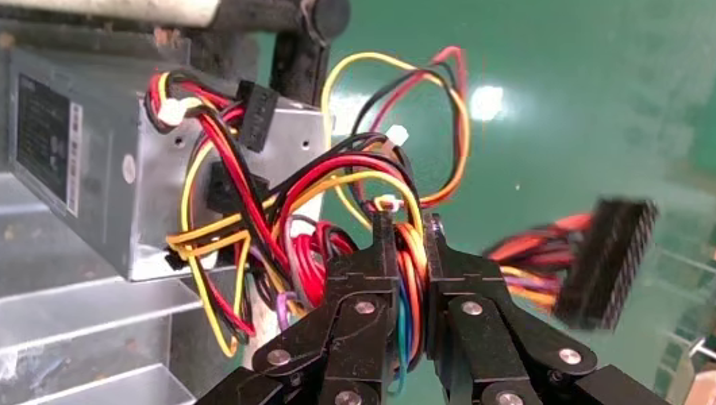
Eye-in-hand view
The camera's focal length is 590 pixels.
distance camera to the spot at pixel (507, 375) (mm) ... 93
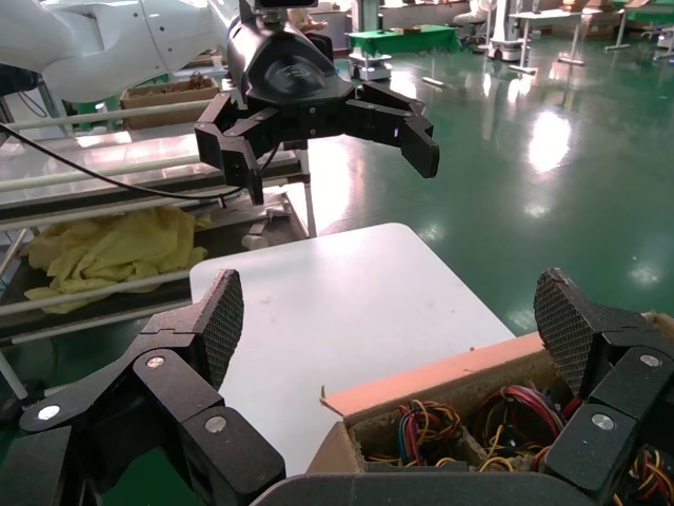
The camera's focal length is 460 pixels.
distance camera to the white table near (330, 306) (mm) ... 902
